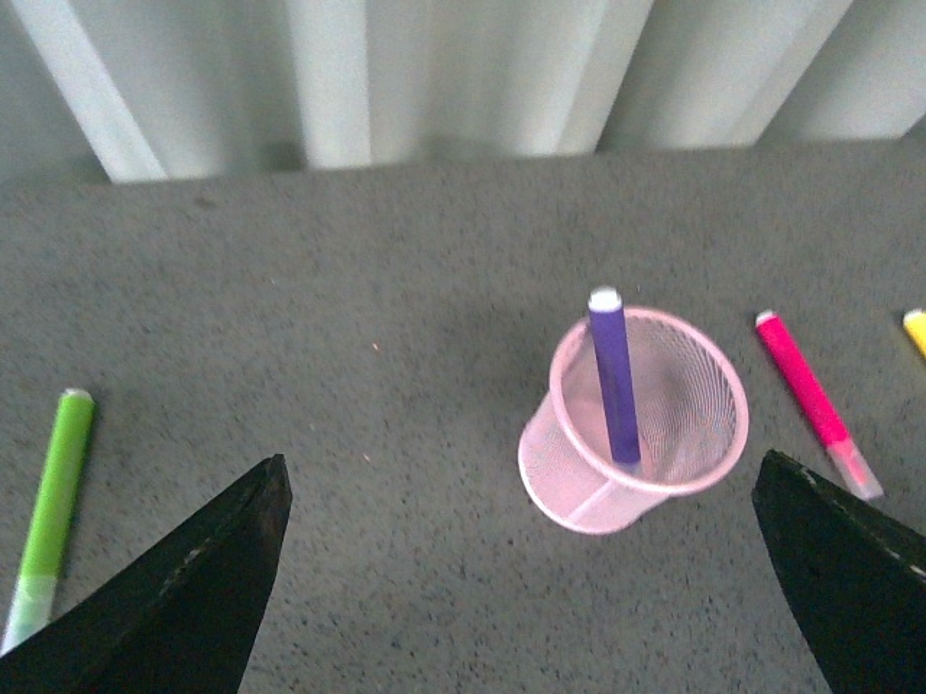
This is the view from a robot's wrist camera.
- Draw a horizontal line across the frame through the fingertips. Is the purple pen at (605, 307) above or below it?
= Above.
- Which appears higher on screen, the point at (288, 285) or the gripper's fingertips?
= The point at (288, 285).
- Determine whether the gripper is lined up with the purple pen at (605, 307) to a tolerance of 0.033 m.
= No.
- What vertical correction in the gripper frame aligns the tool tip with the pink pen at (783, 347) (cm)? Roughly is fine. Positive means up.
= -13
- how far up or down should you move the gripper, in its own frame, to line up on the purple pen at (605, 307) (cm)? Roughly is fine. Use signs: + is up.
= -4
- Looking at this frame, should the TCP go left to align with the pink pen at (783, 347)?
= No.
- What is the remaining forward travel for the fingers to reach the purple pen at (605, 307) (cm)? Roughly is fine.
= 15
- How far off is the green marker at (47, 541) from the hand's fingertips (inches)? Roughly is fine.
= 11
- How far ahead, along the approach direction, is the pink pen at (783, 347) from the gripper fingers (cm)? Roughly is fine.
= 27
